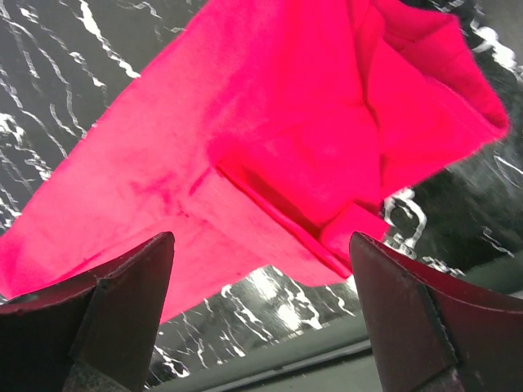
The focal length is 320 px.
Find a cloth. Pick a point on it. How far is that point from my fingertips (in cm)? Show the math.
Where the fingertips would meet: at (260, 241), depth: about 14.9 cm
Cloth: at (260, 143), depth: about 24.9 cm
Ahead = object depth - fingertip depth = 24.9 - 14.9 = 10.0 cm
Right of the fingertips: about -0.2 cm
Down from the fingertips: about -6.3 cm
Total distance = sqrt(ahead^2 + right^2 + down^2) = sqrt(10.0^2 + (-0.2)^2 + (-6.3)^2) = 11.8 cm
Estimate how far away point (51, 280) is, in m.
0.427
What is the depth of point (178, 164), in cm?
29.7
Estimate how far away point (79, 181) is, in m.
0.358
